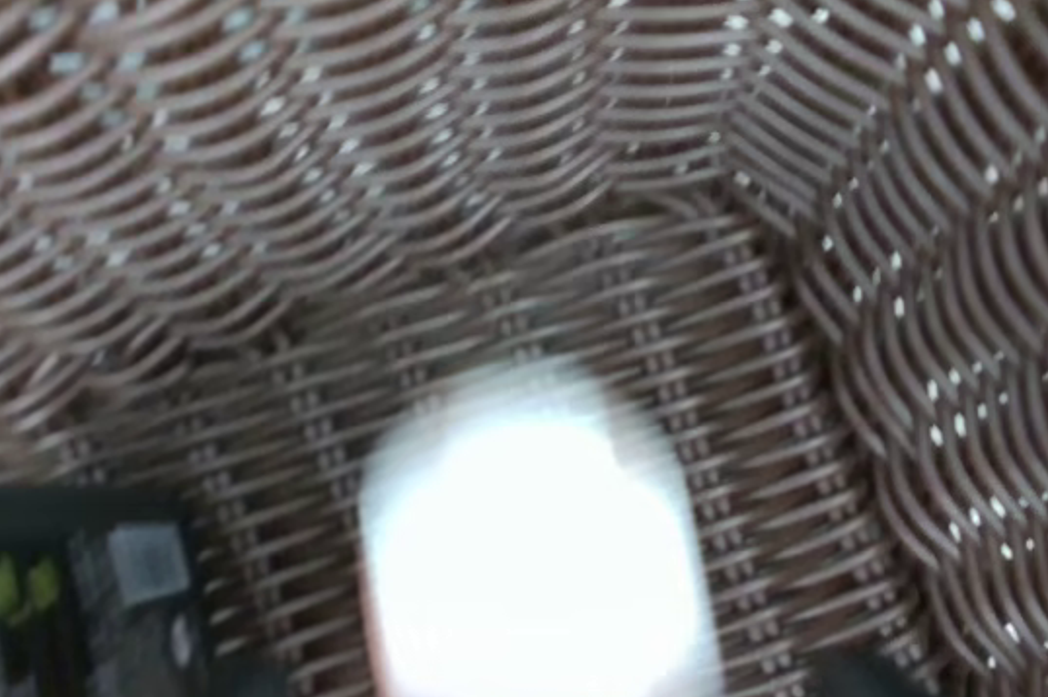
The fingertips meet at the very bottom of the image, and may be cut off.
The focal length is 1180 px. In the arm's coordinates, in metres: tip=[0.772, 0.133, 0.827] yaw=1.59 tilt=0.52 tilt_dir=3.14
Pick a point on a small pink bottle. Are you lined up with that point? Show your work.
Small pink bottle: at (538, 598)
Where the gripper would land: (532, 626)
Gap right in the image ≈ 0.001 m
Gap up in the image ≈ 0.005 m
Image right, in the arm's axes = (cos(yaw), sin(yaw)) = (cos(1.59), sin(1.59)) = (-0.019, 1.000)
Image up, in the arm's axes = (-sin(yaw), cos(yaw)) = (-1.000, -0.019)
Move = gap right × image right + gap up × image up = 0.001 × (-0.019, 1.000) + 0.005 × (-1.000, -0.019) = (-0.005, 0.001) m
Goal = tip + move = (0.772, 0.133) + (-0.005, 0.001) = (0.767, 0.134) m
Distance to move = √((-0.005)² + 0.001²) = 0.005 m
Lined up (within 0.02 m)? 0.005 < 0.02, so yes
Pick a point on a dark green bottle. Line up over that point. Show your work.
Dark green bottle: at (55, 659)
Where the gripper would land: (532, 626)
Gap right in the image ≈ -0.059 m
Gap up in the image ≈ 0.002 m
Image right, in the arm's axes = (cos(yaw), sin(yaw)) = (cos(1.59), sin(1.59)) = (-0.019, 1.000)
Image up, in the arm's axes = (-sin(yaw), cos(yaw)) = (-1.000, -0.019)
Move = gap right × image right + gap up × image up = -0.059 × (-0.019, 1.000) + 0.002 × (-1.000, -0.019) = (-0.001, -0.059) m
Goal = tip + move = (0.772, 0.133) + (-0.001, -0.059) = (0.771, 0.074) m
Distance to move = √((-0.001)² + (-0.059)²) = 0.059 m
Already lined up (within 0.02 m)? 0.059 ≥ 0.02, so no
